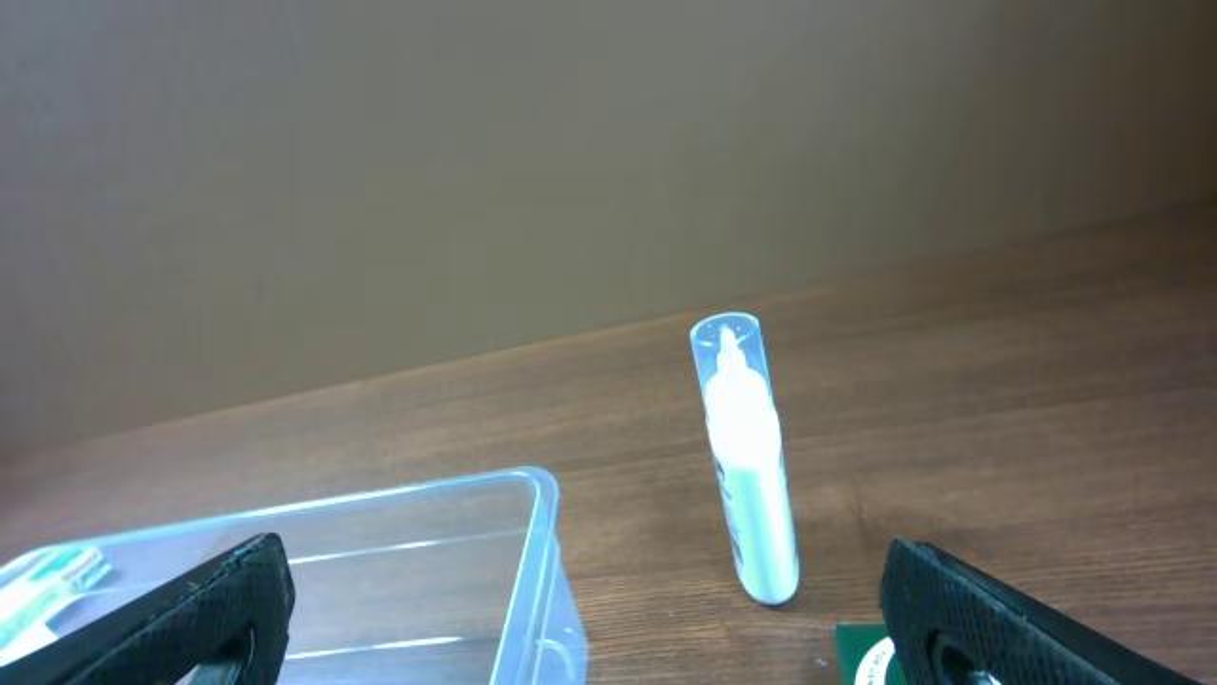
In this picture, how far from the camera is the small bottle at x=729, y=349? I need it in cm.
26.0
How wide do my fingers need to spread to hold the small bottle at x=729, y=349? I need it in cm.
2.8
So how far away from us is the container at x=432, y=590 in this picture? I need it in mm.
320
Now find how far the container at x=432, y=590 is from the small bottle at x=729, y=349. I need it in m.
0.199
